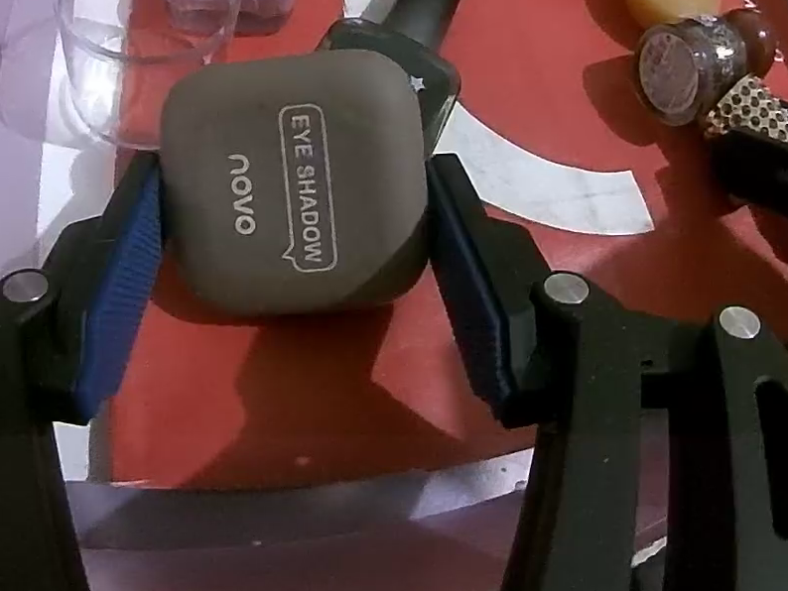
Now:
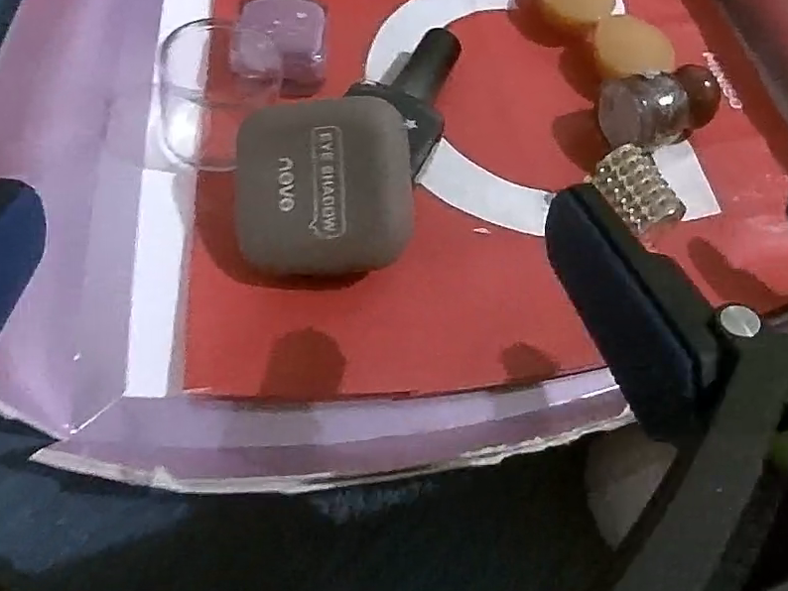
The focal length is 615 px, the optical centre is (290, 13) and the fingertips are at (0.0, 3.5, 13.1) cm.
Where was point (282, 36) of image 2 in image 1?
out of view
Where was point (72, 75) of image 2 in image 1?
out of view
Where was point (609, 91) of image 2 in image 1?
[656, 40]
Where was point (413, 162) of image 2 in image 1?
[426, 143]
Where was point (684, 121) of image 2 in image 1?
[741, 79]
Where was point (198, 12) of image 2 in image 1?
out of view
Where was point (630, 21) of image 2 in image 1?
out of view
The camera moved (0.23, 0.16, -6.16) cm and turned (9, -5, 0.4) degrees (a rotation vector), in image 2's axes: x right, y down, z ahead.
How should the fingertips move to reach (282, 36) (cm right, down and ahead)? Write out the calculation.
In image 1: out of view, so can't triangulate
Estimated depth ~ 22.1 cm
Right of the camera = (x - centre x) * depth / focal length = (282 - 290) * 22.1 / 615 = -0.3 cm
Down from the camera = (y - centre y) * depth / focal length = (36 - 13) * 22.1 / 615 = 0.8 cm
From the fingertips = (right, down, depth) - fingertips = (-0.3, 0.8, 22.1) - (0.0, 3.5, 13.1) = (-0.3, -2.7, 9.0) cm
Is that point where the fingertips would close? no
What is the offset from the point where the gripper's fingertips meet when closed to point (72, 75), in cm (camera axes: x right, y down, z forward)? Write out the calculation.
In image 1: out of view, so can't triangulate
Estimated depth ~ 18.5 cm
Right of the camera ~ -6.9 cm
Down from the camera ~ 2.0 cm
From the fingertips = (right, down, depth) - fingertips = (-6.9, 2.0, 18.5) - (0.0, 3.5, 13.1) = (-6.9, -1.5, 5.4) cm
Is that point where the fingertips would close? no
